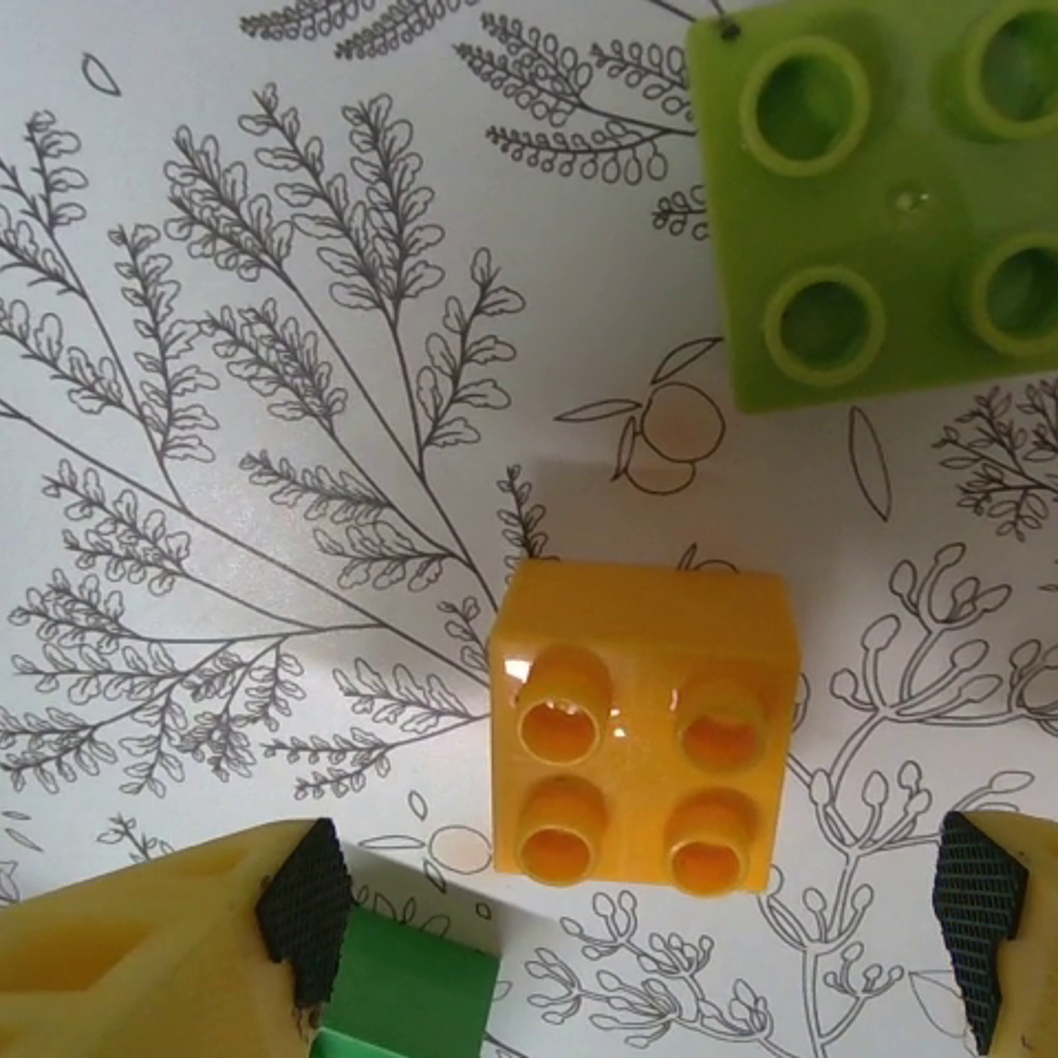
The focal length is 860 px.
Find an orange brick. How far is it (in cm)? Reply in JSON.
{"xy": [638, 717], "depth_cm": 8.9}
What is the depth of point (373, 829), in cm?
12.1
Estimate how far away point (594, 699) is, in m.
0.087
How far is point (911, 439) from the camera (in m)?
0.096
